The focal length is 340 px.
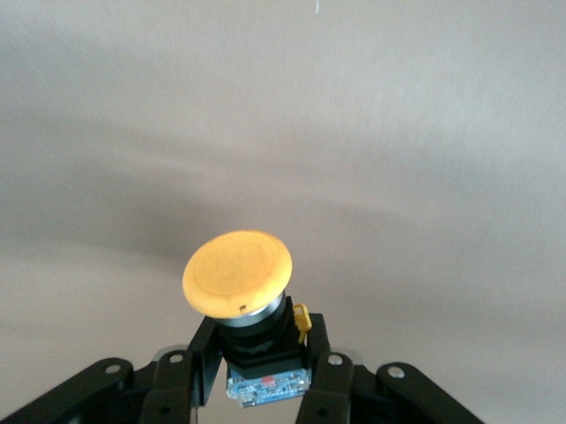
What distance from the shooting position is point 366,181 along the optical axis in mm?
253

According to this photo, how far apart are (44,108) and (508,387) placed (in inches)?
18.76

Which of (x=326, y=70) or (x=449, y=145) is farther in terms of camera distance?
(x=449, y=145)

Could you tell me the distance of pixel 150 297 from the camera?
0.266 metres

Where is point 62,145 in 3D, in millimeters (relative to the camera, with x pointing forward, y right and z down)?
(218, -143, -45)

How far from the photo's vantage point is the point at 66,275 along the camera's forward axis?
25.1cm

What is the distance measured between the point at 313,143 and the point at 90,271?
7.40 inches

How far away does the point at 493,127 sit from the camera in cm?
25.0

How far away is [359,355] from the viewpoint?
311 millimetres

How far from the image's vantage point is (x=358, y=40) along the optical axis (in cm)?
21.7

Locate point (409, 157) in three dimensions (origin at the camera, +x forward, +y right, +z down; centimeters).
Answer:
(25.0, 9.0, -4.3)

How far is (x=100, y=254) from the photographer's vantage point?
248mm

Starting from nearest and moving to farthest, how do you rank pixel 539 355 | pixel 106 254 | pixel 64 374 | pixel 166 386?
pixel 166 386, pixel 106 254, pixel 64 374, pixel 539 355

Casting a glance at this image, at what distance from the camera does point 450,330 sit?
31.7 cm

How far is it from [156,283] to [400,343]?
0.725ft

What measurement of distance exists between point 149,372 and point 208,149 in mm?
151

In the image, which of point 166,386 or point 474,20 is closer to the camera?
point 166,386
